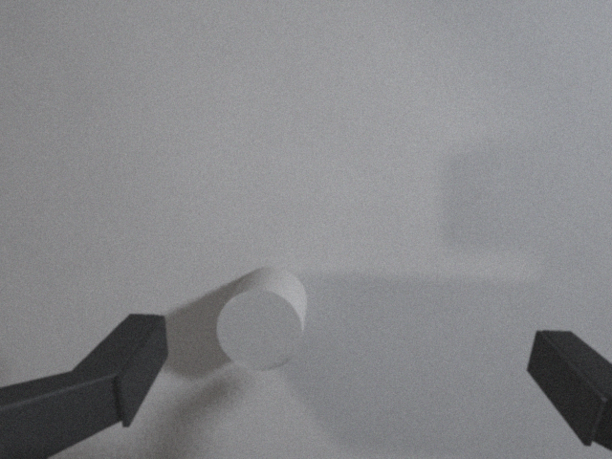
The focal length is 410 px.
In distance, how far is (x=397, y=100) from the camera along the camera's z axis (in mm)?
152

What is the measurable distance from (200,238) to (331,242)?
0.176 ft

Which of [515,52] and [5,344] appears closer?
[515,52]

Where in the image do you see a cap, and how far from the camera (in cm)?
(263, 319), 13.9 cm

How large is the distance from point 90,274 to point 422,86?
15.4cm

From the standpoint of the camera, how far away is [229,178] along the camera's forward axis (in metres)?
0.16

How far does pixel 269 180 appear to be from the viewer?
0.16 meters

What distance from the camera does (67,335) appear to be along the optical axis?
17.7 cm

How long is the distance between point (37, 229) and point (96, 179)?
0.113 ft

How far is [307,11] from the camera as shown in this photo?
149 mm

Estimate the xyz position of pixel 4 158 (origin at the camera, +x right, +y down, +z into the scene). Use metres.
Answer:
(-0.123, -0.029, 0.165)

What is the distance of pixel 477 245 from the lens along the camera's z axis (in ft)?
0.53

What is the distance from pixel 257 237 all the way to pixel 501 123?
0.338 ft

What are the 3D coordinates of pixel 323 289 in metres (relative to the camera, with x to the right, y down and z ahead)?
(0.007, 0.025, 0.167)

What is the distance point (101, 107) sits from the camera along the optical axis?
0.16 meters

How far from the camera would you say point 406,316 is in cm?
16.7

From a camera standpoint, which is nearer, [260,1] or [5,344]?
[260,1]
